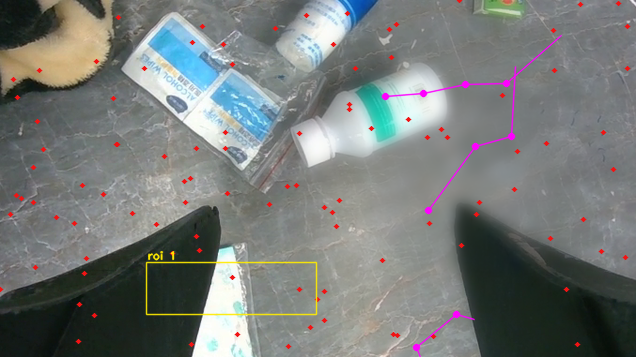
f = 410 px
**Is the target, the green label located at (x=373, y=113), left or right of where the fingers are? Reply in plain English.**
My answer: right.

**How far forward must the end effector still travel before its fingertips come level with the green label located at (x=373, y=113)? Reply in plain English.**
10.5 centimeters in the pointing direction.

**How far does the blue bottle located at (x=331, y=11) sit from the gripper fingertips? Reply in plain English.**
About 14.7 centimeters straight-line.

